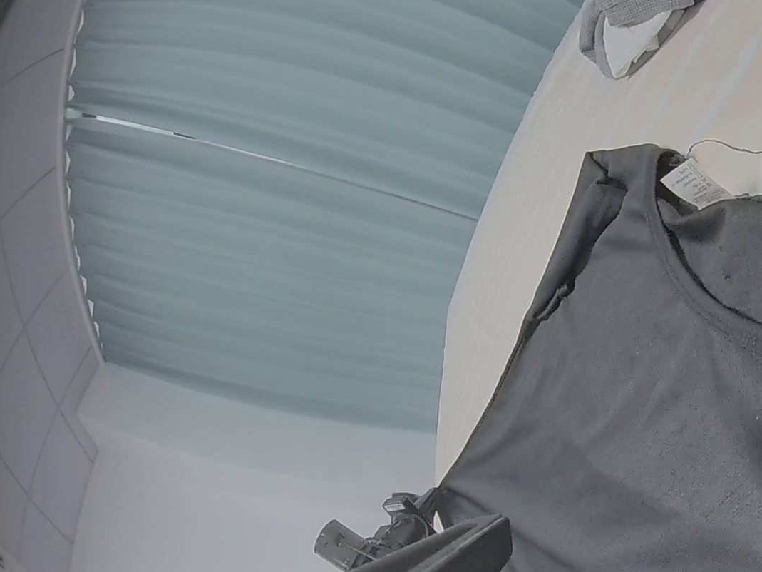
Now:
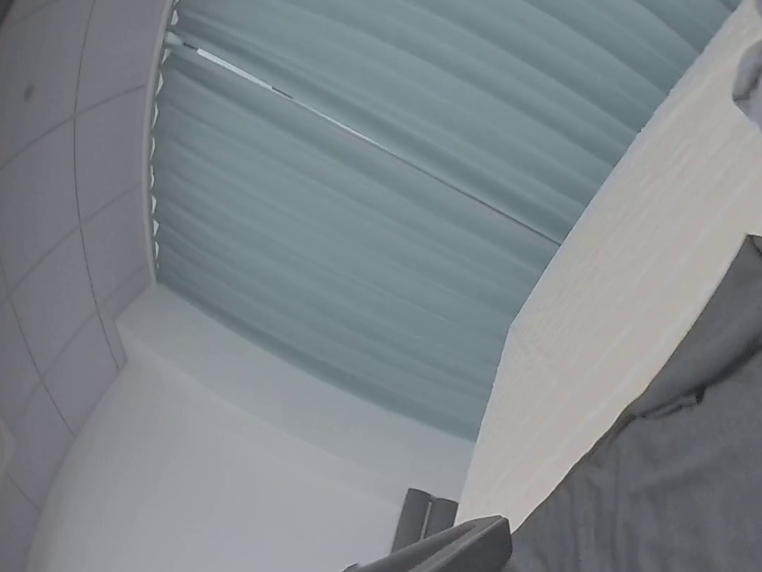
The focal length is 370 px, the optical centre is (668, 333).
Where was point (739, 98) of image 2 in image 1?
[586, 49]
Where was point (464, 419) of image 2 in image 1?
[427, 413]
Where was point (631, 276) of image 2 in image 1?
[528, 222]
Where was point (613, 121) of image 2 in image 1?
[510, 91]
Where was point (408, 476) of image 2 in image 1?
[388, 482]
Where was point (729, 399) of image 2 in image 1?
[584, 279]
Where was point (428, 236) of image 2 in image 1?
[353, 241]
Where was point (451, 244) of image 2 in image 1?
[377, 244]
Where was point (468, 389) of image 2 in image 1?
[425, 383]
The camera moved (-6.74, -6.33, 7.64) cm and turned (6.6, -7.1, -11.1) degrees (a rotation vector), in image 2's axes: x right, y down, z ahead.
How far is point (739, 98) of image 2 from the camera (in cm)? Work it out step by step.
In image 1: (586, 49)
Lens distortion: too large to triangulate
Depth by eye ≈ 39.0 cm
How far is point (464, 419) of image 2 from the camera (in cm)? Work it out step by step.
In image 1: (427, 413)
Lens distortion: too large to triangulate
Depth by eye ≈ 230.9 cm
